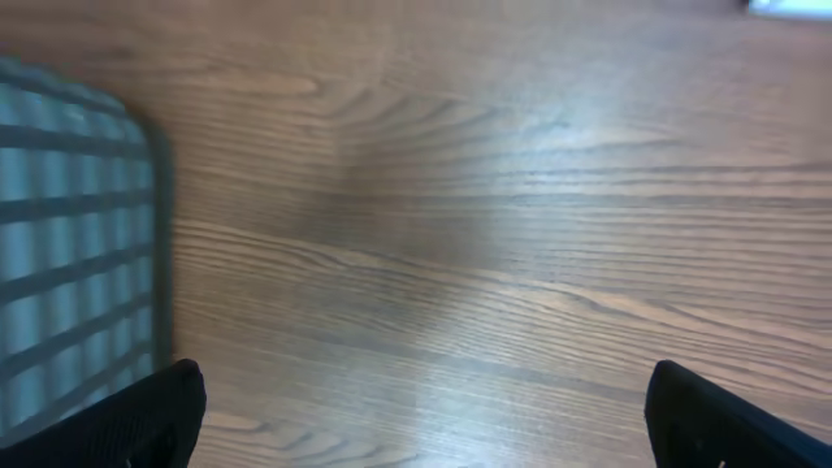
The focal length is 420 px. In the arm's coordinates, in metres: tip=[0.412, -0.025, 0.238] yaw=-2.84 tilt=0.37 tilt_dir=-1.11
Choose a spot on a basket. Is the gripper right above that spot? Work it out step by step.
Basket: at (65, 234)
Where the gripper would land: (433, 250)
Error right in the image ≈ -0.194 m
Error up in the image ≈ 0.020 m
Image right, in the arm's axes = (cos(yaw), sin(yaw)) = (cos(-2.84), sin(-2.84)) = (-0.955, -0.297)
Image up, in the arm's axes = (-sin(yaw), cos(yaw)) = (0.297, -0.955)
Move = error right × image right + error up × image up = -0.194 × (-0.955, -0.297) + 0.020 × (0.297, -0.955) = (0.191, 0.039) m
Target = tip + move = (0.412, -0.025) + (0.191, 0.039) = (0.603, 0.014) m
Distance to move = √(0.191² + 0.039²) = 0.195 m
Lined up (within 0.02 m)? 0.195 ≥ 0.02, so no
